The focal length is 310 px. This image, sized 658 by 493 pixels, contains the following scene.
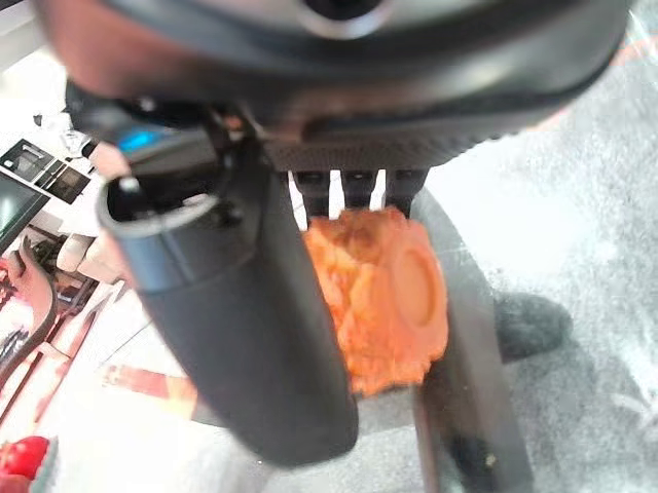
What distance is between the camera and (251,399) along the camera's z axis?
0.062m

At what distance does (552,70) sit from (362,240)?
68 millimetres

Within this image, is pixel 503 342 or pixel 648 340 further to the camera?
pixel 503 342

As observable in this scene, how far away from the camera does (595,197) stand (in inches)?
5.43

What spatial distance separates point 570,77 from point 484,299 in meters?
0.126

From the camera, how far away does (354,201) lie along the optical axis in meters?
0.130

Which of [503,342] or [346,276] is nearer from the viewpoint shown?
[346,276]

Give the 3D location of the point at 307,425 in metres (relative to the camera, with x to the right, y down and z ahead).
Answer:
(-0.005, 0.039, 0.072)

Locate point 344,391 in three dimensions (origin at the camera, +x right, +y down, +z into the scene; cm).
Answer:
(0.4, 3.4, 7.8)

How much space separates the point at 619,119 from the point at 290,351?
0.188 meters

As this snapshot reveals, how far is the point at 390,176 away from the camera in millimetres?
116

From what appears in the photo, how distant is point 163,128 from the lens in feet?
0.160

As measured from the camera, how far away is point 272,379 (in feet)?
0.202

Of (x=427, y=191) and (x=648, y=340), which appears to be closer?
(x=648, y=340)

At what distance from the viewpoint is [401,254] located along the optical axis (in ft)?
0.357

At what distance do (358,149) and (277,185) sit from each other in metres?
0.019

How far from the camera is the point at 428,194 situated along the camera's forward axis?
0.219 meters
